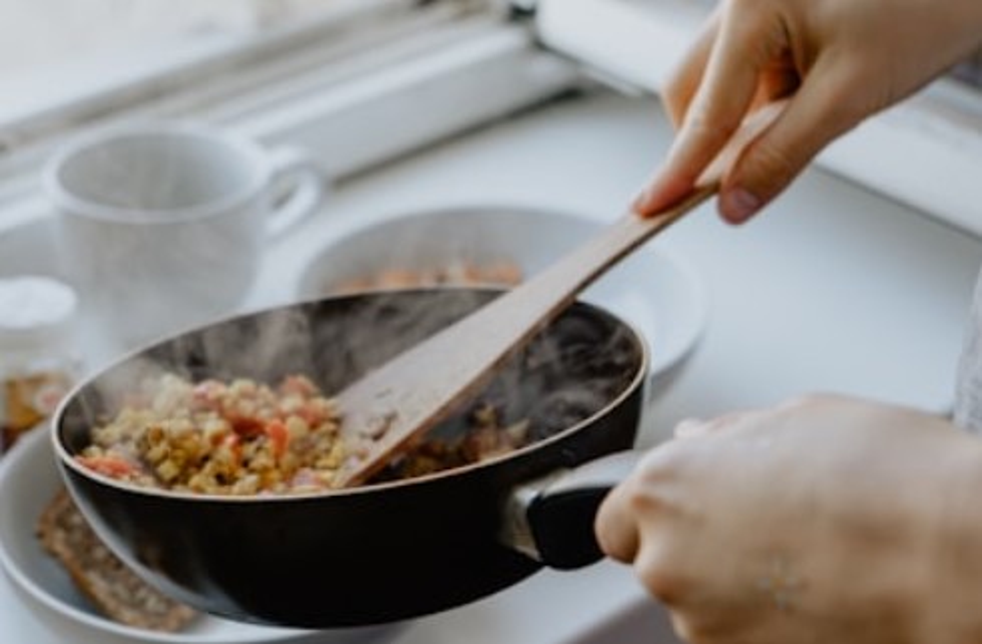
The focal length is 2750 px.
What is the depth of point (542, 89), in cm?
156.0
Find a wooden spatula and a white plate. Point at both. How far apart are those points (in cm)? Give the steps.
Wooden spatula: at (496, 334), depth ≈ 114.3 cm
White plate: at (532, 249), depth ≈ 138.4 cm
Offset across the image ≈ 4.5 cm
Depth offset = 138.4 - 114.3 = 24.1 cm
Distance = √(offset across the image² + depth offset²) = √(4.5² + 24.1²) = 24.5 cm
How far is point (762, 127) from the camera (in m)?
1.188
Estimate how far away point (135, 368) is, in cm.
116.5
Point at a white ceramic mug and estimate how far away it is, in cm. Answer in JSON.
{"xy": [171, 221], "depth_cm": 124.6}
